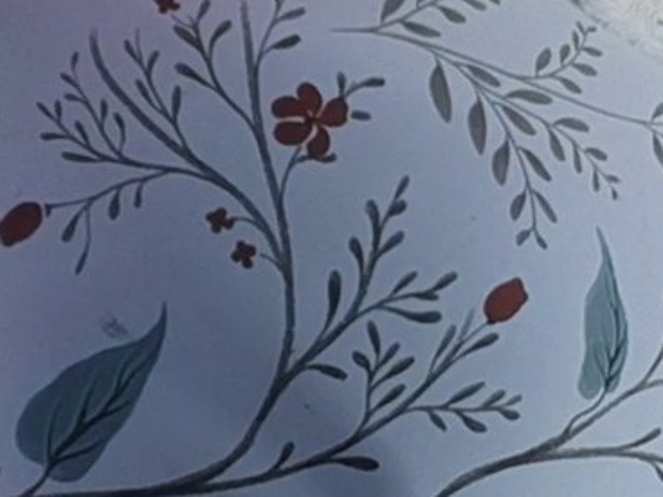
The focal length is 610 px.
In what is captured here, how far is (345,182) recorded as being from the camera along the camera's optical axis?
0.104 m

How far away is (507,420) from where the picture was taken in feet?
0.347

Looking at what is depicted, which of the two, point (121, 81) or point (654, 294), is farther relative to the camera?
point (654, 294)

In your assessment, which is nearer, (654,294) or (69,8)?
(69,8)

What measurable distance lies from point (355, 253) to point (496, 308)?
0.028 metres

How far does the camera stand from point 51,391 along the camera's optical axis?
0.089 m

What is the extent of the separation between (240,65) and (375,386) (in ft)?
0.194

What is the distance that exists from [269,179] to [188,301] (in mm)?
24

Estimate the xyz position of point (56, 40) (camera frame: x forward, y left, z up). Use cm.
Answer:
(9.5, 4.7, 3.6)

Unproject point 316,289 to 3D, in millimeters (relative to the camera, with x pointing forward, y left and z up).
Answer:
(100, 3, -7)

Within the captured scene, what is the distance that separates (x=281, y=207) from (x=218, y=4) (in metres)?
0.038

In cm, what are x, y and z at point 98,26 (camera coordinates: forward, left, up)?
(9.6, 4.0, 3.9)

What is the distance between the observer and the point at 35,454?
87 millimetres

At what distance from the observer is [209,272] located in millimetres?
97

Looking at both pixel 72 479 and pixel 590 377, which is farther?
pixel 590 377

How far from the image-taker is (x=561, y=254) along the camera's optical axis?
0.368 ft

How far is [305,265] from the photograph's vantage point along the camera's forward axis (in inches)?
3.95

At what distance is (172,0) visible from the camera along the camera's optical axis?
0.328 feet

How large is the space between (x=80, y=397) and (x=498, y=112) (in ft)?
0.294

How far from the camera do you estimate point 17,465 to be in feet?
0.281

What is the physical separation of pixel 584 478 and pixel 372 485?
45 mm
